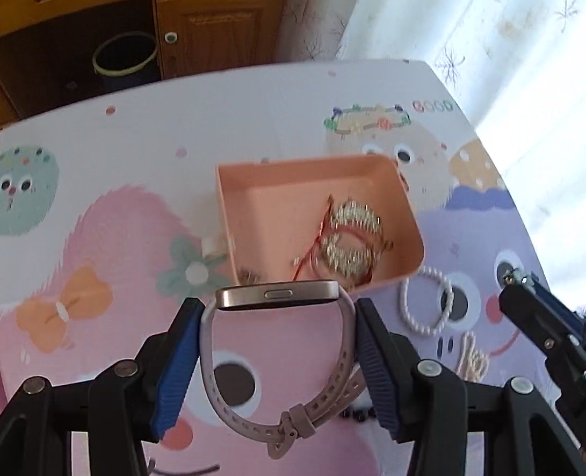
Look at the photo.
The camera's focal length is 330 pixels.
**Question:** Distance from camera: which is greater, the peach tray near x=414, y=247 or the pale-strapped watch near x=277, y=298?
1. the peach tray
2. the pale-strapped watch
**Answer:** 1

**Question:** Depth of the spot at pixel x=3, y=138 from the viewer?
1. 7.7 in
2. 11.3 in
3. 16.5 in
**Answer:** 2

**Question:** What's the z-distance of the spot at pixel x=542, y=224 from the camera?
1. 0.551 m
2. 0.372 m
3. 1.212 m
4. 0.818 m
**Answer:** 2

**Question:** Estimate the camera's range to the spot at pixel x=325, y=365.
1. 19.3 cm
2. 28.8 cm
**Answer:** 2

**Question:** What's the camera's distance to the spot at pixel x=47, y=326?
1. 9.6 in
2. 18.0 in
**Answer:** 1

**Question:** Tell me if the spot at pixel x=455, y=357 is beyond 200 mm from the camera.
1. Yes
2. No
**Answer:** 1

